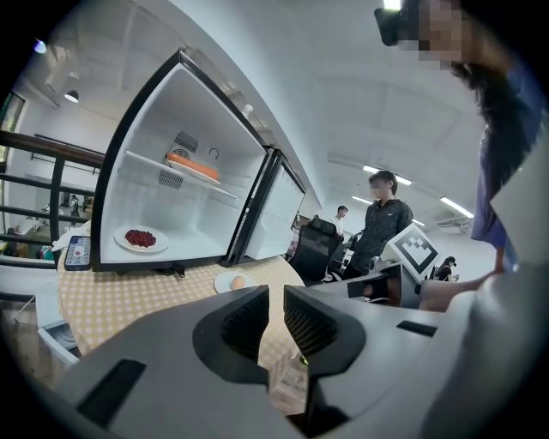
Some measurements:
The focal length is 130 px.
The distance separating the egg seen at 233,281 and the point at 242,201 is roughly 0.276 metres.
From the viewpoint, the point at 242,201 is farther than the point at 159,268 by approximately 0.182 metres.
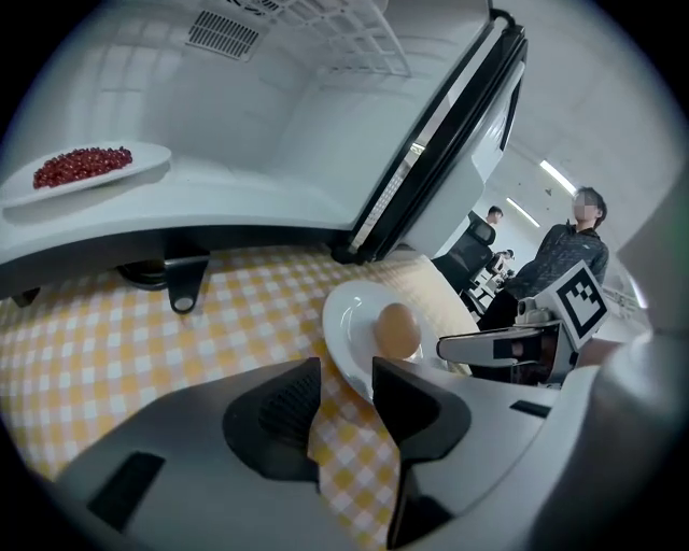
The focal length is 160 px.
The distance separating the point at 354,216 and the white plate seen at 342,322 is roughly 0.135 metres.
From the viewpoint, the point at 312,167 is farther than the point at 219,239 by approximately 0.121 metres.
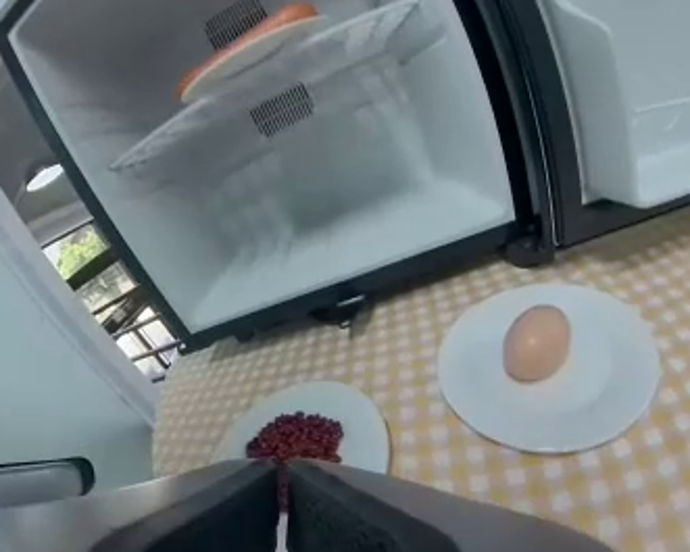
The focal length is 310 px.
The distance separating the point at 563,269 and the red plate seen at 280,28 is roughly 0.333 metres.
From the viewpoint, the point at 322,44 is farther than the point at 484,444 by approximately 0.098 metres.
